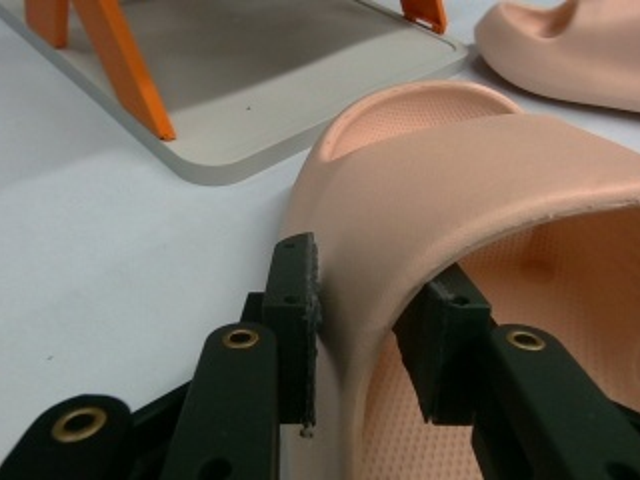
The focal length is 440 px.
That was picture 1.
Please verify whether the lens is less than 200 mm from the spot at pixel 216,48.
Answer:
No
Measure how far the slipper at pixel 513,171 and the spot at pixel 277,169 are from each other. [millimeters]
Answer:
Approx. 141 mm
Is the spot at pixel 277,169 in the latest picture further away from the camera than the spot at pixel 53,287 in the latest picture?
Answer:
Yes
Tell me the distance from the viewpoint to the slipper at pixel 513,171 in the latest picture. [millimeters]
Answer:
Approx. 86 mm
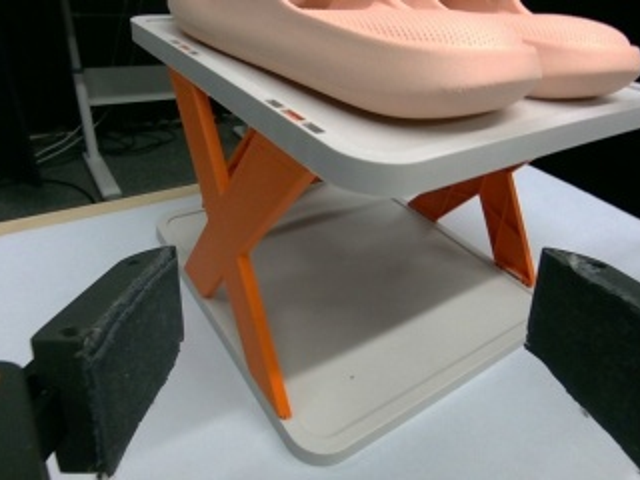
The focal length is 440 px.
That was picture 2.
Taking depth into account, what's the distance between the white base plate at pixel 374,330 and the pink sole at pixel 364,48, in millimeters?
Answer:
Approx. 196 mm
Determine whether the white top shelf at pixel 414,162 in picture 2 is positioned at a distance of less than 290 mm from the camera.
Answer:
Yes
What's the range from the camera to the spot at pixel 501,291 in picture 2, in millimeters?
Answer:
Approx. 350 mm
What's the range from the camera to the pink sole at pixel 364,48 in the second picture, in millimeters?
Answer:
Approx. 159 mm
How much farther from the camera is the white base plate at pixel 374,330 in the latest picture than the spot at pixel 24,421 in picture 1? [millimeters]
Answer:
179 mm
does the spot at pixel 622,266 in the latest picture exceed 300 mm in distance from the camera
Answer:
Yes
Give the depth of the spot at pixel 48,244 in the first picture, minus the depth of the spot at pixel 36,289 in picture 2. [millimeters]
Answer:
-144 mm
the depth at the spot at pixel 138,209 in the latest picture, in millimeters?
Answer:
Approx. 407 mm
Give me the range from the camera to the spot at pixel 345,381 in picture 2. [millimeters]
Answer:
Approx. 264 mm
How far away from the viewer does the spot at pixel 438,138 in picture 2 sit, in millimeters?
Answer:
Approx. 155 mm
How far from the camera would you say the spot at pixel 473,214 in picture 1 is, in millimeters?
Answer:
Approx. 80 mm
